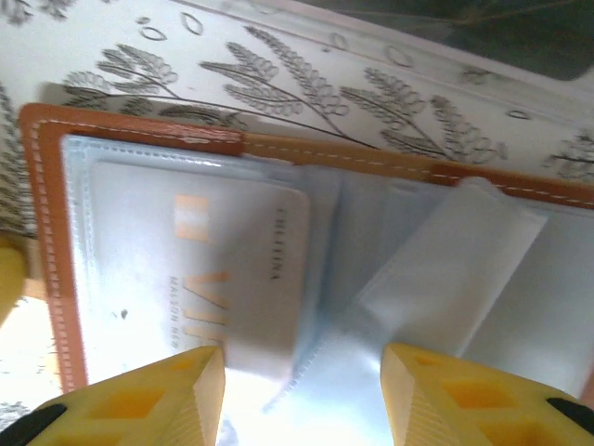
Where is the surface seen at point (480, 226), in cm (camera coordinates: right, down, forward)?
(4.0, 0.1, 8.1)

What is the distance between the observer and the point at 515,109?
0.256ft

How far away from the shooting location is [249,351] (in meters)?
0.10

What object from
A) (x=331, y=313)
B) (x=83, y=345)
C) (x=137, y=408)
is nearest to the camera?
(x=137, y=408)

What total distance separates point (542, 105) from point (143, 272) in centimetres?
10.3

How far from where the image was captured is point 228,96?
0.286ft

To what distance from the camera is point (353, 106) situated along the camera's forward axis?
0.08 m

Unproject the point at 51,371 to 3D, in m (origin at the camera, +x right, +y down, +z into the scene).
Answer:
(-0.090, 0.054, 0.130)

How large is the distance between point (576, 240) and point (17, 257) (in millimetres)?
156

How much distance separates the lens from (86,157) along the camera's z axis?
91 millimetres

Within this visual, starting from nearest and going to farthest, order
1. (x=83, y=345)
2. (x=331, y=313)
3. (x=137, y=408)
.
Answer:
(x=137, y=408) < (x=331, y=313) < (x=83, y=345)

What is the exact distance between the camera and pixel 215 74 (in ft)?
0.28

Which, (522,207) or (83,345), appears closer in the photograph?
(522,207)

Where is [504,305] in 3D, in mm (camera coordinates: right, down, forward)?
(51, 20, 89)

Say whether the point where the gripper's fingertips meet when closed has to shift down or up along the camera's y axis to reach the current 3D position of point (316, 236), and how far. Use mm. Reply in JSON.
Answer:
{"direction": "up", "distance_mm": 32}

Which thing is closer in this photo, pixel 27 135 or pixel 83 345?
pixel 27 135

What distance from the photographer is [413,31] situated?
0.08 m

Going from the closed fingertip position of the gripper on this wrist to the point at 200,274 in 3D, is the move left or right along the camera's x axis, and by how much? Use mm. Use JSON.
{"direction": "left", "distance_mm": 26}

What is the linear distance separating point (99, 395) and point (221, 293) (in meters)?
0.03

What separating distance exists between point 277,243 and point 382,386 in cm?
4.7

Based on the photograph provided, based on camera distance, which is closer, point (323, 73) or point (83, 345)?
point (323, 73)

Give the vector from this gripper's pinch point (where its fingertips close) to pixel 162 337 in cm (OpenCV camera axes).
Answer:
(-3.9, -0.4, 0.7)

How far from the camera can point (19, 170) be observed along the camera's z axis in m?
0.10

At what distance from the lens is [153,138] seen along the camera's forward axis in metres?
0.09

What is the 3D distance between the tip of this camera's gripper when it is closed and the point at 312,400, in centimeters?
1.5

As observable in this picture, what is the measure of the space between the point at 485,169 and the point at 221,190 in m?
0.06
